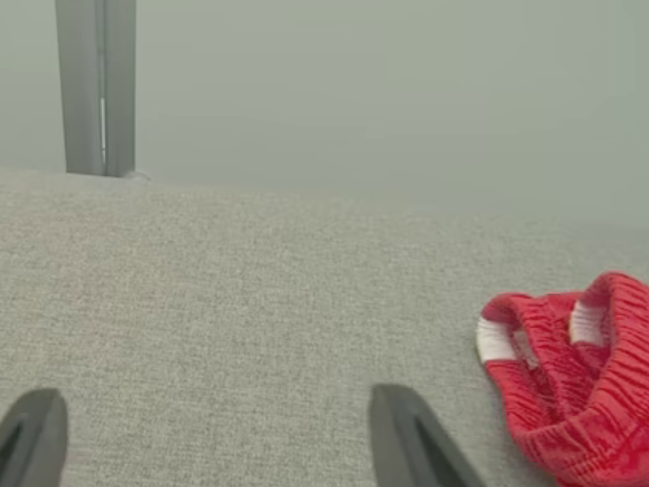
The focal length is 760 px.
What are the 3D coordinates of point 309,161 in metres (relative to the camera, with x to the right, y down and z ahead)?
(-0.016, -0.075, 0.735)

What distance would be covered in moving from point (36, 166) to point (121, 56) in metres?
0.133

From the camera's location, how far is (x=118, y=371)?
0.270 metres

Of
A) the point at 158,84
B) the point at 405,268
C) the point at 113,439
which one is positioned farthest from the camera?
the point at 158,84

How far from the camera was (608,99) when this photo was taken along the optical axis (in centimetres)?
73.5

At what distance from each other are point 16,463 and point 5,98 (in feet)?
2.168

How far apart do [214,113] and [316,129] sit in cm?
9.4

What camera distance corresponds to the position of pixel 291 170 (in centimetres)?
73.8

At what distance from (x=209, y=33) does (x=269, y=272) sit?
382 millimetres

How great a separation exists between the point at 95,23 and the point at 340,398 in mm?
497

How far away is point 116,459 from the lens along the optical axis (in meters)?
0.232

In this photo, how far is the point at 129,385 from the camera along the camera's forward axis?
26.4 cm

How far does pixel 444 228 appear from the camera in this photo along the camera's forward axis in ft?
1.407

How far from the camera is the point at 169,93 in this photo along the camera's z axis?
694 mm

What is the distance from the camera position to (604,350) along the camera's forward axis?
0.306m

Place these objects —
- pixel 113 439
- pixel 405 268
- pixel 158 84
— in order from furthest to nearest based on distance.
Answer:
pixel 158 84 > pixel 405 268 > pixel 113 439

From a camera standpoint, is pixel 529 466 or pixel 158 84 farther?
pixel 158 84

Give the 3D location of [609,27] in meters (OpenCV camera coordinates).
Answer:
(0.231, -0.176, 0.706)

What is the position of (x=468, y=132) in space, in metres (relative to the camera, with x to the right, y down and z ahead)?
(0.125, -0.097, 0.737)

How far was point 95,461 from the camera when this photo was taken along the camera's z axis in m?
0.230

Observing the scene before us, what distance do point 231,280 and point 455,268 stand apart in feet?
0.373

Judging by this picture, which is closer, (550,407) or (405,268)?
(550,407)

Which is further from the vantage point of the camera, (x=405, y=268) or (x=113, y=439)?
(x=405, y=268)
